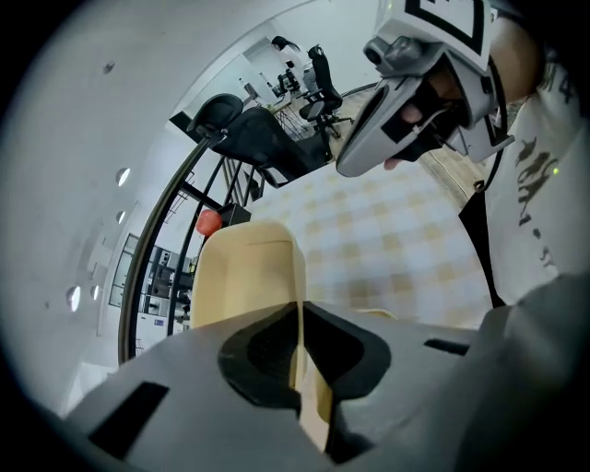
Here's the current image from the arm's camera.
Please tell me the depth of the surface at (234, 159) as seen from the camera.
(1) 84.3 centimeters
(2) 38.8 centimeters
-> 1
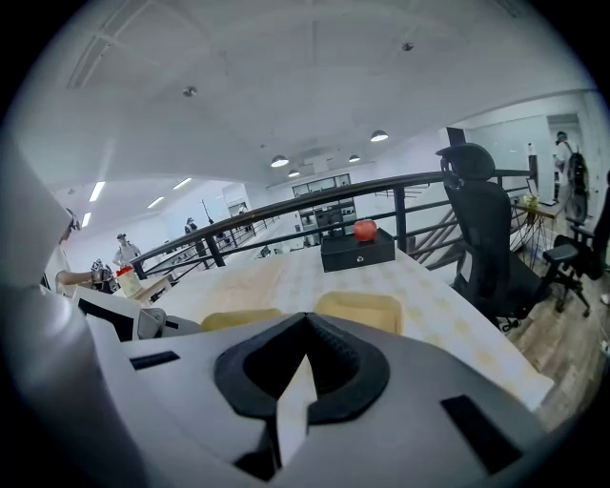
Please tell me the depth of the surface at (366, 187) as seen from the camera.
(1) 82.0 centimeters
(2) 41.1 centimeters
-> 1
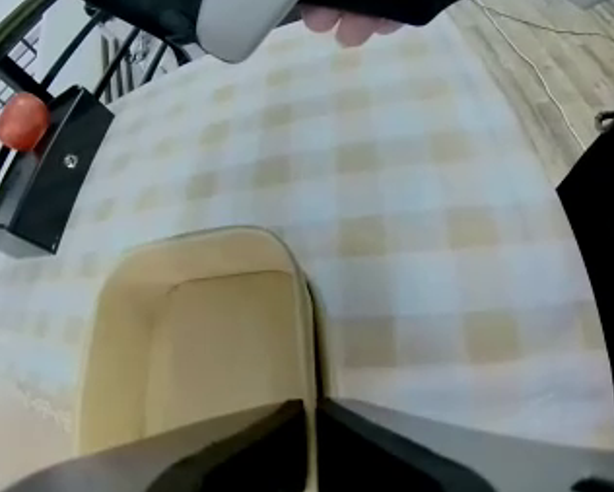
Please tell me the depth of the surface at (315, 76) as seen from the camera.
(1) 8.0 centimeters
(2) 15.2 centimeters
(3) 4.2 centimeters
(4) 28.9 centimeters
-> 4
